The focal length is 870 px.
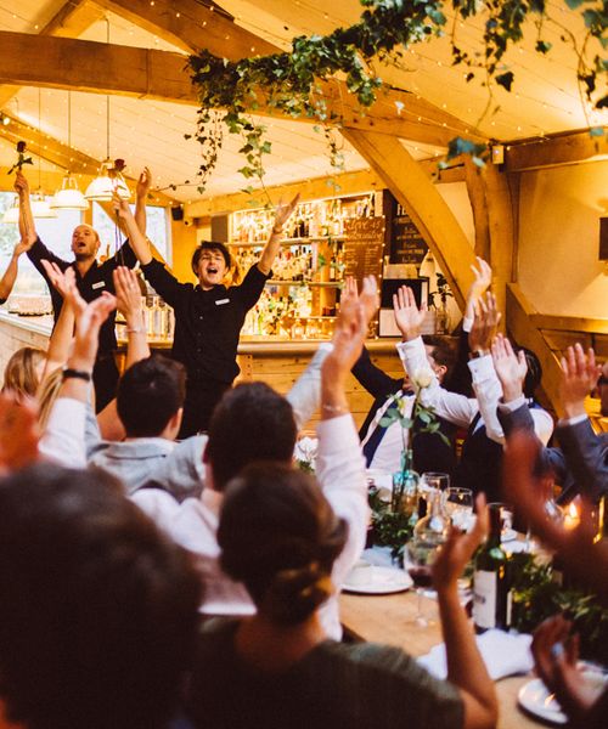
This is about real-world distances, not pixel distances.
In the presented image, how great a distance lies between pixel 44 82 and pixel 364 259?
3801 millimetres

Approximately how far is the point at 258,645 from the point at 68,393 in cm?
103

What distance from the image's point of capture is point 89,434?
7.84 ft

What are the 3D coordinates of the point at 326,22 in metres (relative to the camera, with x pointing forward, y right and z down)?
(5.76, 0.15, -2.28)

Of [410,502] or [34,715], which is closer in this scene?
[34,715]

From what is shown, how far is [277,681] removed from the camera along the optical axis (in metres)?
1.17

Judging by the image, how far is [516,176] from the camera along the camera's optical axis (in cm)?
705

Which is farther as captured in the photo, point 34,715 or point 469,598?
point 469,598

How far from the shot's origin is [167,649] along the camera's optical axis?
849 mm

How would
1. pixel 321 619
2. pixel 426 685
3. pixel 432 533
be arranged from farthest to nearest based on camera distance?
1. pixel 432 533
2. pixel 321 619
3. pixel 426 685

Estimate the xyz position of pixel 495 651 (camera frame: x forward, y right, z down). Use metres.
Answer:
(1.83, 0.40, 0.61)

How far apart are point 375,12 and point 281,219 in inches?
57.1

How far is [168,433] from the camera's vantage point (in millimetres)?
2322

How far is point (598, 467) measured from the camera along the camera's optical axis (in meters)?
2.55

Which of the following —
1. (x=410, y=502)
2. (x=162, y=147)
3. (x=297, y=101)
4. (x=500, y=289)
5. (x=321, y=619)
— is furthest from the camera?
(x=162, y=147)

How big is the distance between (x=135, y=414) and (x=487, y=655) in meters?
1.06

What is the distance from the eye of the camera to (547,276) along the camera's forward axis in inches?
268

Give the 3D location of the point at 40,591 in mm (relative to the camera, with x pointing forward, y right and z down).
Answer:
(822, -250, 215)

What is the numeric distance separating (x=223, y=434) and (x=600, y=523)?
1139mm

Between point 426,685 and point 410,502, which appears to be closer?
point 426,685

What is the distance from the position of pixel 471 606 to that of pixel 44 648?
144cm

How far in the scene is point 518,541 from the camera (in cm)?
256

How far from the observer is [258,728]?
3.84ft
